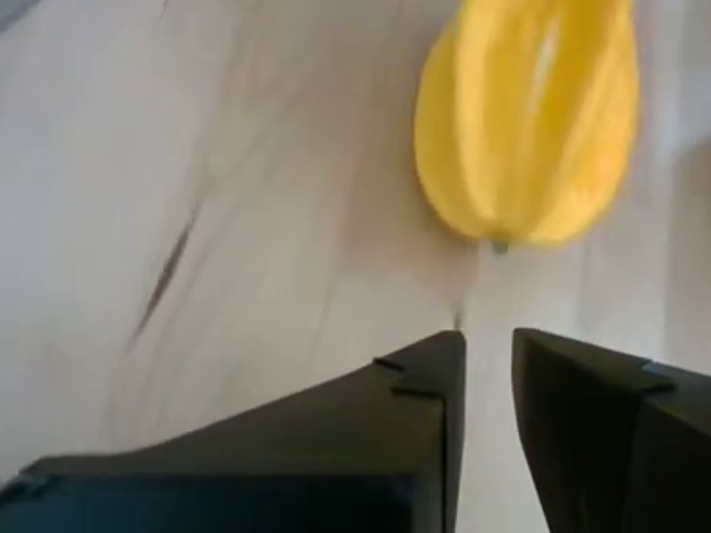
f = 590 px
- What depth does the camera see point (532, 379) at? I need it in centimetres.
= 8.9
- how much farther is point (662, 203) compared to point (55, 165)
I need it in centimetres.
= 11.9
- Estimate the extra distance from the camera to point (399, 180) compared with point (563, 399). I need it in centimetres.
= 13.1
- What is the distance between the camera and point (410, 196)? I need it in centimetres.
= 21.0
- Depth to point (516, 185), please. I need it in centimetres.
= 16.6
